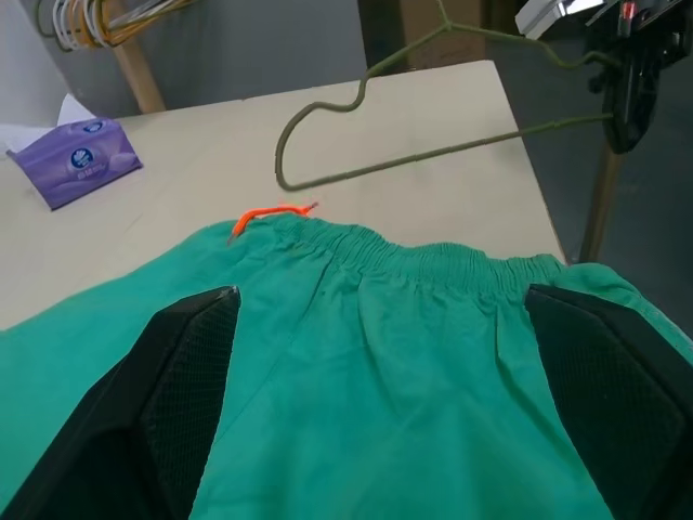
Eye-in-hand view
Operator: How far is the surface at 655,352 from me, looking through this camera? (Unit: mm) Just the number.
Robot: 66
Operator: Give the depth of the surface at 259,234 relative to the camera. (Unit: mm) Just the number.
Robot: 306
Operator: Which is farther from the spot the photo was taken from, the surface at 380,478 or the surface at 114,200?
Robot: surface at 114,200
Operator: whether the surface at 70,185 is farther from the viewer than the surface at 558,325
Robot: Yes
Operator: How much is the distance from the surface at 655,352 to the surface at 70,185? (Unit: mm) Just the number.
Robot: 583
Operator: Give me the range from the camera to the surface at 173,502. (Unit: mm) Just the number.
Robot: 66
Operator: Q: distance between the surface at 558,325 and the surface at 259,234? (Unit: mm) Just the number.
Robot: 244
